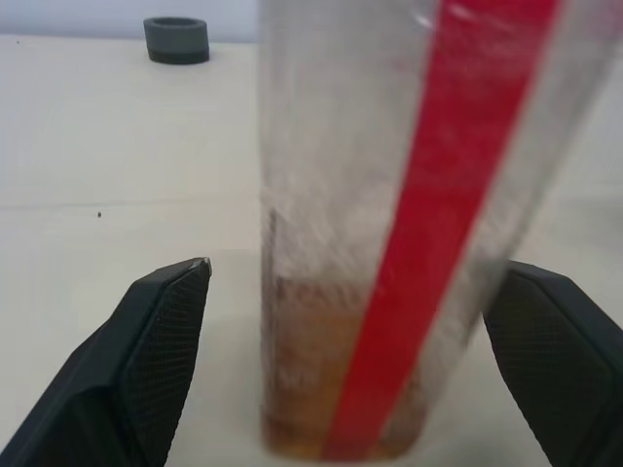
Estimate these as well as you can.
viewer distance to the spot at pixel (546, 311): 71 mm
real distance the spot at pixel (189, 278) to the spot at pixel (70, 358): 27 mm
Euclidean the spot at pixel (546, 311)–the spot at pixel (199, 300): 72 mm
nearer of the spot at pixel (199, 300) and the spot at pixel (120, 339): The spot at pixel (120, 339)
